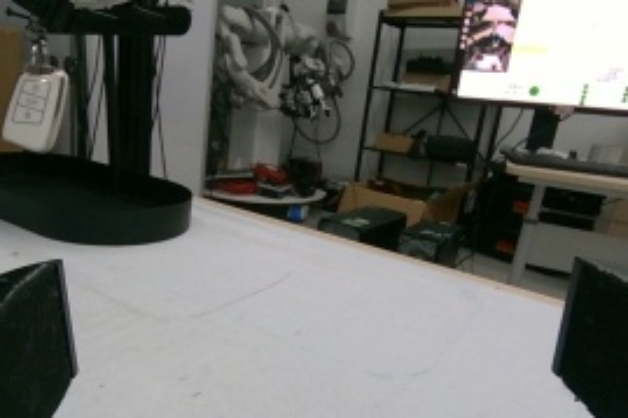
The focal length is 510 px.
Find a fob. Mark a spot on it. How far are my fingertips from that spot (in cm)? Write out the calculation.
Where the fingertips would meet: pixel (298, 288), depth ≈ 11.2 cm
Fob: pixel (33, 115), depth ≈ 38.9 cm
Ahead = object depth - fingertip depth = 38.9 - 11.2 = 27.7 cm
Right of the fingertips ≈ -18.1 cm
Down from the fingertips ≈ -11.6 cm
Distance = √(ahead² + right² + down²) = √(27.7² + (-18.1)² + (-11.6)²) = 35.1 cm
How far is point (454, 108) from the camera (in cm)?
306.7
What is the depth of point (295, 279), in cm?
39.1
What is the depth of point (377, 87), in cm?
305.6
